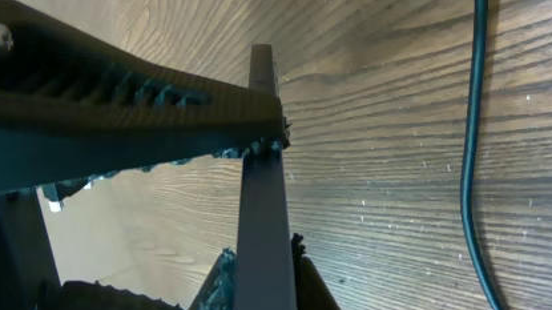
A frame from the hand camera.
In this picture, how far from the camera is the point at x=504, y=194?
about 6.8 inches

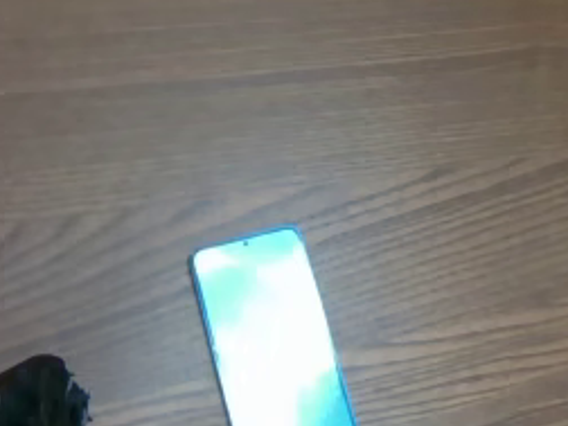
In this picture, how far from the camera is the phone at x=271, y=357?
about 19.8 inches

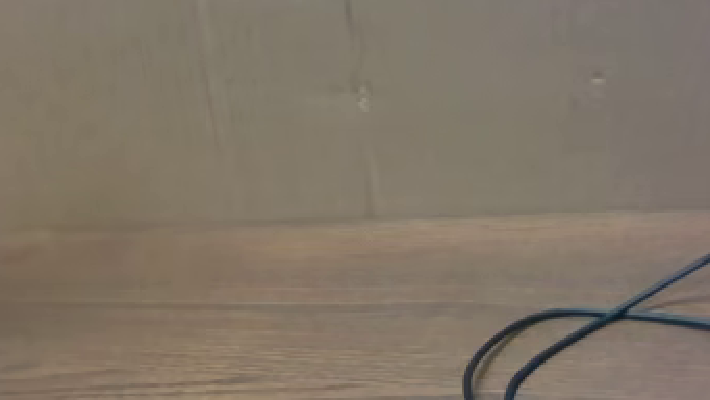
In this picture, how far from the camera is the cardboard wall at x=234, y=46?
about 25.0 inches

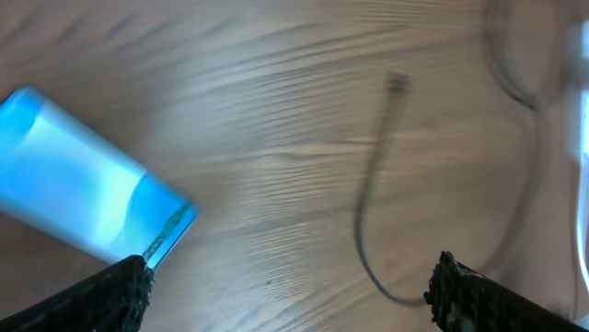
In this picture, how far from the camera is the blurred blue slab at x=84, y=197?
about 9.1 inches

